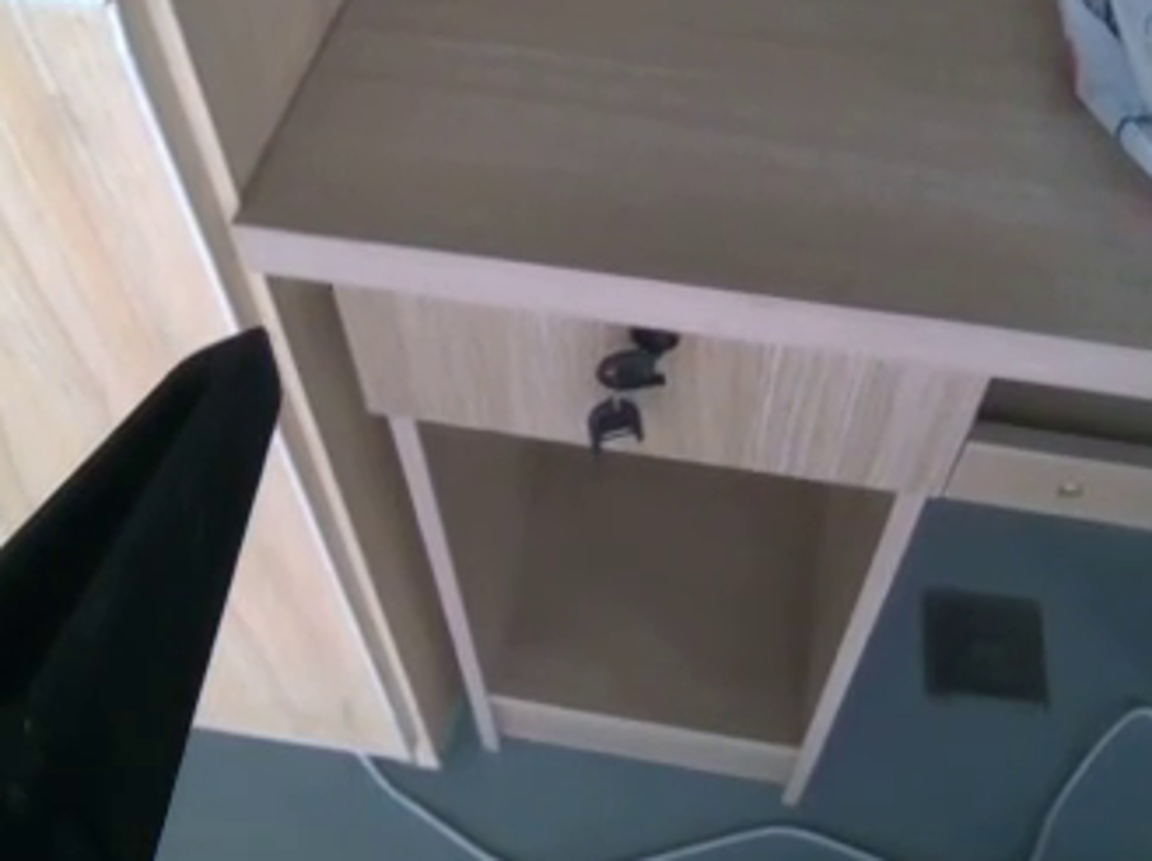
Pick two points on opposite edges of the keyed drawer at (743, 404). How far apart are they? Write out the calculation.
Actual span ≈ 28.5 cm
Edge pixels: (350, 349), (964, 436)
Span in pixels = √((964 - 350)² + (436 - 349)²) = 620 px
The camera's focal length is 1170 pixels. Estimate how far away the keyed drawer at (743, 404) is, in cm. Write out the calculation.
Distance = focal length · actual span / span in pixels = 1170 · 28.5 / 620 = 53.8 cm
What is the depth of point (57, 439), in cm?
61.5
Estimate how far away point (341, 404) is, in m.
0.609
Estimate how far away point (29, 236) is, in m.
0.485
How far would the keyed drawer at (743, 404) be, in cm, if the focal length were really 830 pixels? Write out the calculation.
Distance = focal length · actual span / span in pixels = 830 · 28.5 / 620 = 38.2 cm
